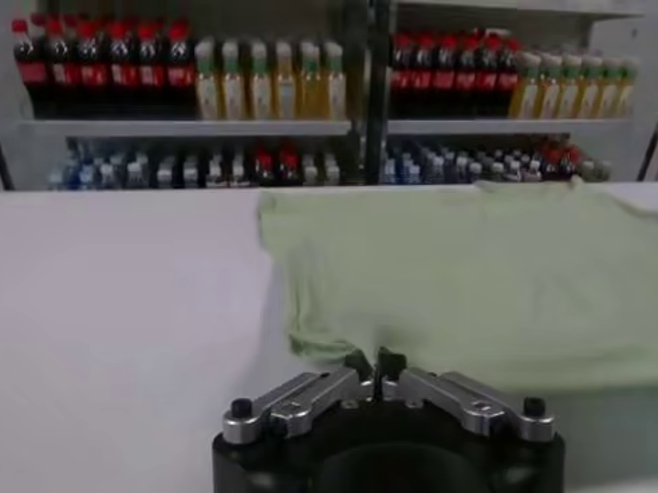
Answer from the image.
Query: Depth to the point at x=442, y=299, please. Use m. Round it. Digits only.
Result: 0.42
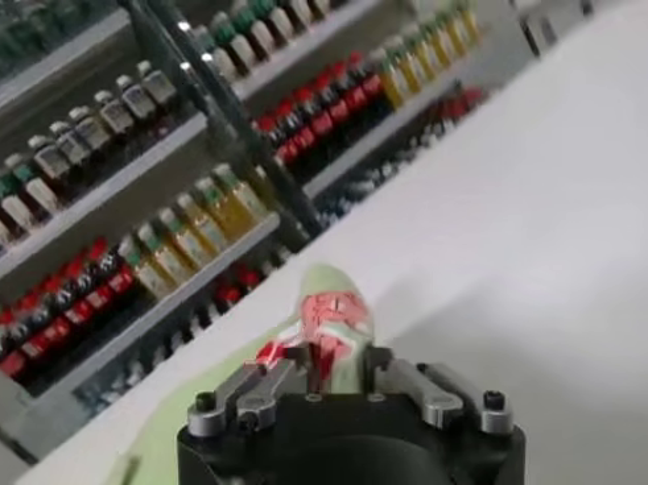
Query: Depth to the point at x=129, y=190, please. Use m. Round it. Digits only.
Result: 1.45
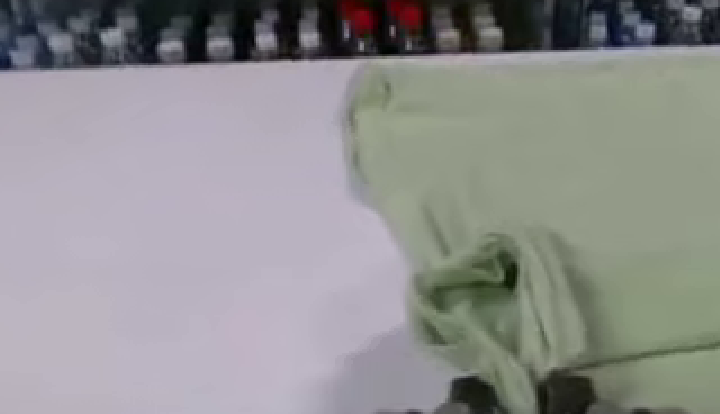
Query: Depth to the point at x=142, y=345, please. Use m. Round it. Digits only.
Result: 0.25
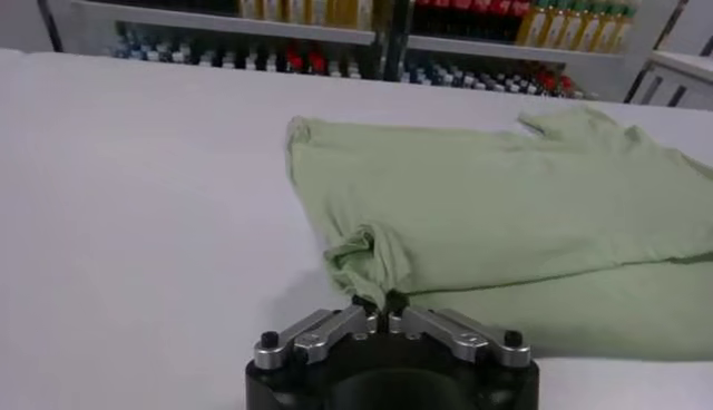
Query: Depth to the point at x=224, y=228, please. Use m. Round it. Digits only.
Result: 0.29
